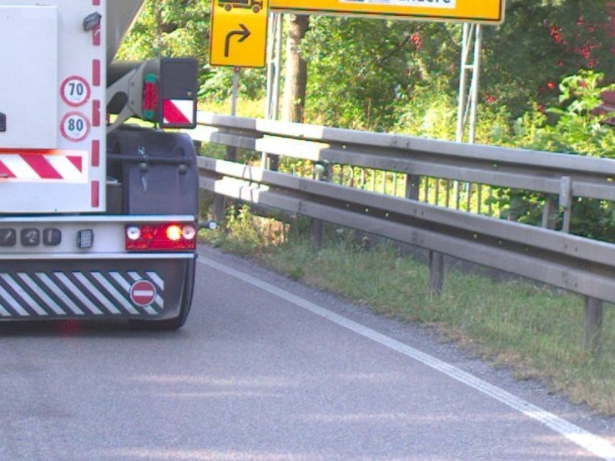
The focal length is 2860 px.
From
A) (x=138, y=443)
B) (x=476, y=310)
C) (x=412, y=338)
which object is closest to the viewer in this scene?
(x=138, y=443)

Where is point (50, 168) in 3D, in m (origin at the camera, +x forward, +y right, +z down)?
(16.65, -1.50, -0.36)

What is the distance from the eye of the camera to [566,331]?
1807 centimetres

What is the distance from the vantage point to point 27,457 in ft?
38.8

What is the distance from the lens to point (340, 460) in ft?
38.9

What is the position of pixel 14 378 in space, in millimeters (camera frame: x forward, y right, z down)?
(14835, -1519, 762)

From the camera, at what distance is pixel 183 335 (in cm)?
1752

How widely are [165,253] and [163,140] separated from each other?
0.88 meters

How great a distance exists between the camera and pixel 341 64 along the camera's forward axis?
45535mm

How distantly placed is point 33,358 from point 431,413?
3.27 meters

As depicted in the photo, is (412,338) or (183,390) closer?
(183,390)

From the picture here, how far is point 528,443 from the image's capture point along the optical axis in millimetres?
12465

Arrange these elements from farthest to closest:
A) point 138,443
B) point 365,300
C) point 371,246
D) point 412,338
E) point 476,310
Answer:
point 371,246 > point 365,300 > point 476,310 > point 412,338 > point 138,443

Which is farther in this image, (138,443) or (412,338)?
(412,338)

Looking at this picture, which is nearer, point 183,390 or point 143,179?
point 183,390

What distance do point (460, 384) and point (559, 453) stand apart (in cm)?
276

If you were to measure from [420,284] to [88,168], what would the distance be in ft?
14.4

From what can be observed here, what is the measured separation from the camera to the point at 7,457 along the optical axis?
11.8m

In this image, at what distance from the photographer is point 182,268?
663 inches

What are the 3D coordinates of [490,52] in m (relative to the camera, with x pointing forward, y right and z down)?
(37.18, 2.37, -2.29)

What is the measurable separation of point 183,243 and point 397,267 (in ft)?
17.7

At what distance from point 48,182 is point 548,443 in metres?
5.07

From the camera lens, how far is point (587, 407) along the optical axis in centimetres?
1392
